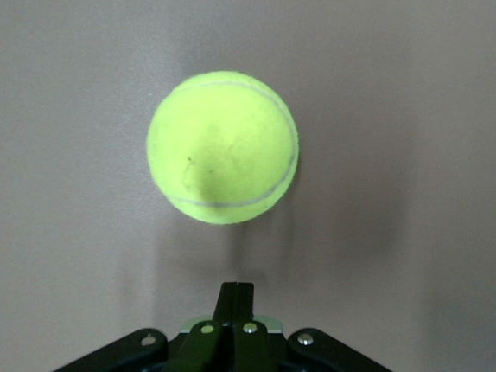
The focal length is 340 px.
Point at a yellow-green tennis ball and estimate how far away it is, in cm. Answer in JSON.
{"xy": [223, 143], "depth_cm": 11.8}
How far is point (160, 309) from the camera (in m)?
0.176
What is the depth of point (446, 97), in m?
0.177
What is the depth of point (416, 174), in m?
0.179
